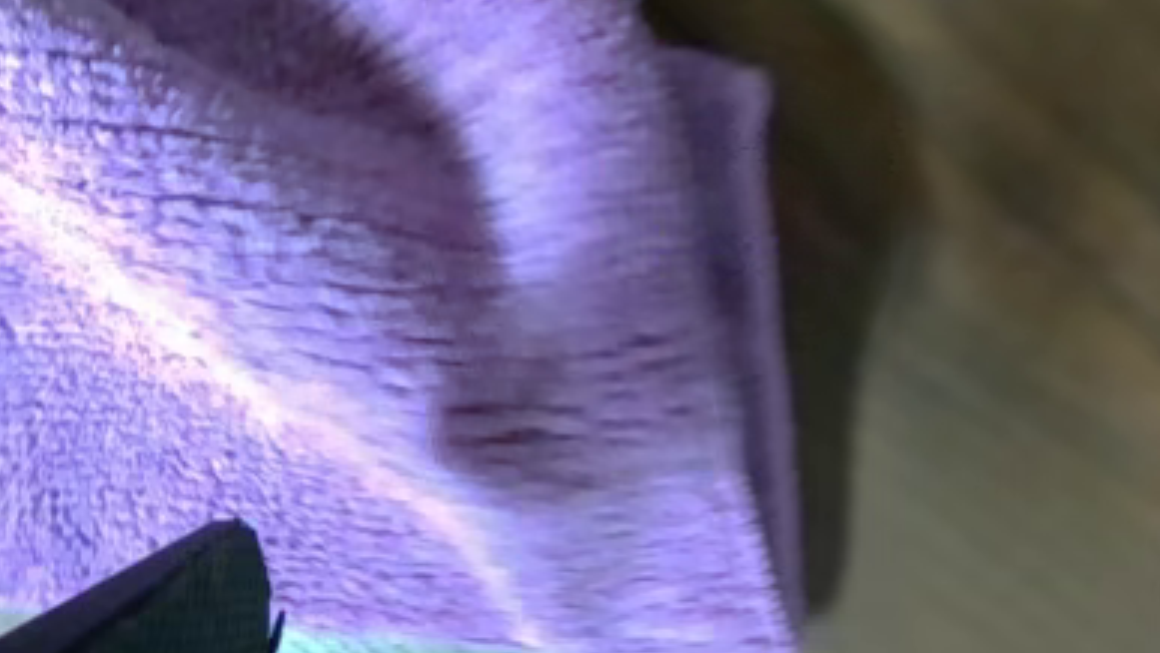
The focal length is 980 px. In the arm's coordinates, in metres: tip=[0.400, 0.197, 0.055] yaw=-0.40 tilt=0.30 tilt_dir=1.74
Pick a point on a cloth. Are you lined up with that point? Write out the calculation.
Cloth: pixel (265, 232)
Where the gripper would land: (763, 415)
Offset right in the image ≈ -0.064 m
Offset up in the image ≈ 0.030 m
Image right, in the arm's axes = (cos(yaw), sin(yaw)) = (cos(-0.40), sin(-0.40)) = (0.921, -0.389)
Image up, in the arm's axes = (-sin(yaw), cos(yaw)) = (0.389, 0.921)
Move = offset right · image right + offset up · image up = -0.064 · (0.921, -0.389) + 0.030 · (0.389, 0.921) = (-0.047, 0.053) m
New position = tip + move = (0.400, 0.197) + (-0.047, 0.053) = (0.353, 0.250) m
Length of the move = √((-0.047)² + 0.053²) = 0.071 m
Lined up (within 0.02 m)? 0.071 ≥ 0.02, so no
